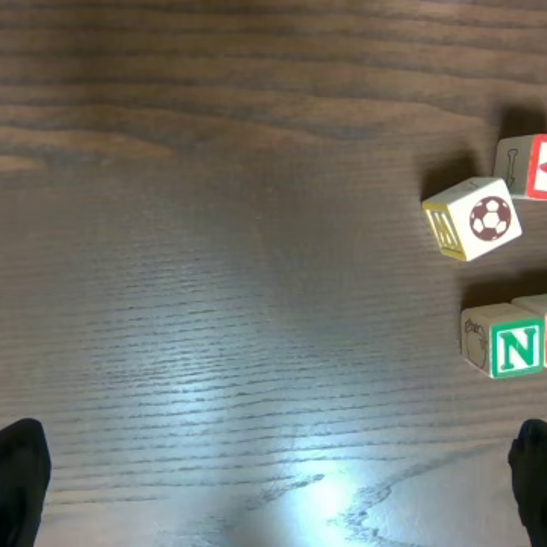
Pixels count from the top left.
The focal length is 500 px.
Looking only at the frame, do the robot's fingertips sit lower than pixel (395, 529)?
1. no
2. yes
1
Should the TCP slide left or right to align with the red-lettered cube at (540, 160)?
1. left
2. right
2
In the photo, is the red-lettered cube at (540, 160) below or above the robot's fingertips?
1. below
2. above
2
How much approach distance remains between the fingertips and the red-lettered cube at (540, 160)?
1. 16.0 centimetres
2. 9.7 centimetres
1
